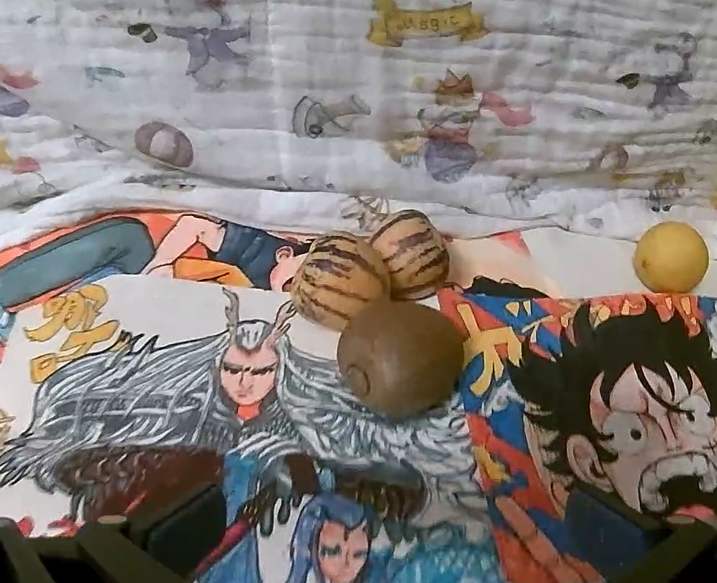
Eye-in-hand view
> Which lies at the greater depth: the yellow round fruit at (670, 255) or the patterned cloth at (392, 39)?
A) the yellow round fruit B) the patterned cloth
A
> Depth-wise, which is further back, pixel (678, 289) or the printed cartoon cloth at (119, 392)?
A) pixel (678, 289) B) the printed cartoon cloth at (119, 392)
A
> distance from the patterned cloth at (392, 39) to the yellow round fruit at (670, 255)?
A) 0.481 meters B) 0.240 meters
B
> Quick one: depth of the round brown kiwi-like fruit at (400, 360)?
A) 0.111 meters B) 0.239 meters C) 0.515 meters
B
